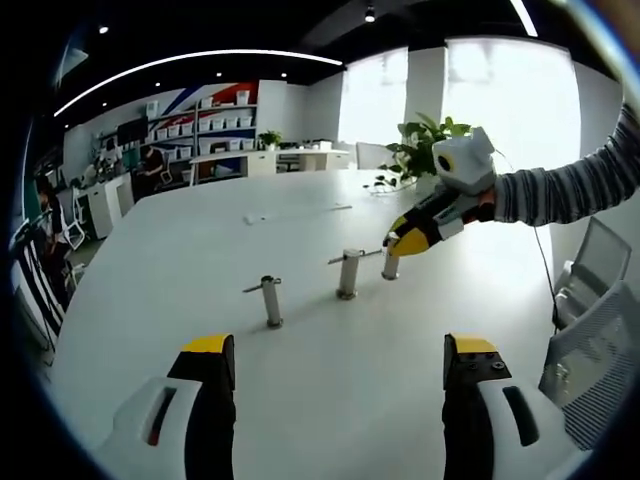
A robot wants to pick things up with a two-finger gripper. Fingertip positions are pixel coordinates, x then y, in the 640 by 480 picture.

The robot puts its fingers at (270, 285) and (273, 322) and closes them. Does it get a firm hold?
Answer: Yes

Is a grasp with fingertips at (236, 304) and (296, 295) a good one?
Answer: Yes

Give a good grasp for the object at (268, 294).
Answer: [[239, 305], [294, 300]]

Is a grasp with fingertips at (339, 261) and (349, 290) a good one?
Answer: Yes

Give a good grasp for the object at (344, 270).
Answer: [[310, 272], [379, 276]]

